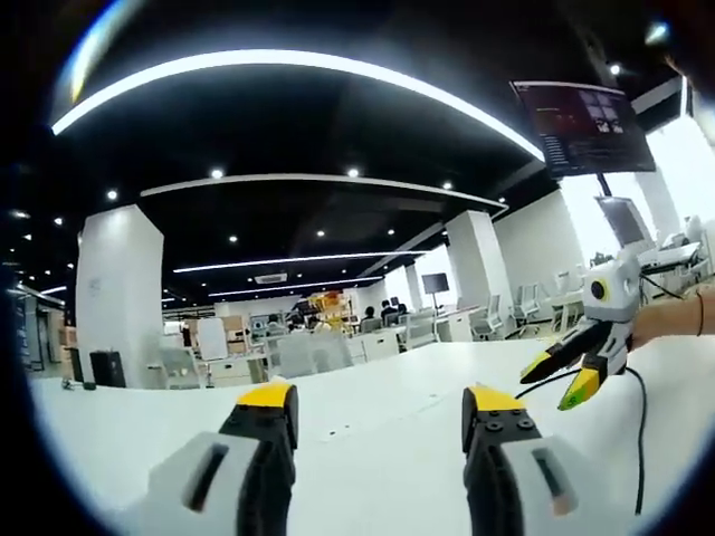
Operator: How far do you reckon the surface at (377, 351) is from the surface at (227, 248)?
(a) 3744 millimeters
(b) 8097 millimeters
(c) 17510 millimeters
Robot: a
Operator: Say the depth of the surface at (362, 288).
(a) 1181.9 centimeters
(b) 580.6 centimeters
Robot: b
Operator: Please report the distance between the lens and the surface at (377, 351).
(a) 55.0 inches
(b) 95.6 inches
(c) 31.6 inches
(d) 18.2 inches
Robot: b
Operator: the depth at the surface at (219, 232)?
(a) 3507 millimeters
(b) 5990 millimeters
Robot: a
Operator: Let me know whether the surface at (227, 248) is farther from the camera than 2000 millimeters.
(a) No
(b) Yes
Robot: b
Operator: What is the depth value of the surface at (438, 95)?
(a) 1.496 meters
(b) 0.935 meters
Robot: a
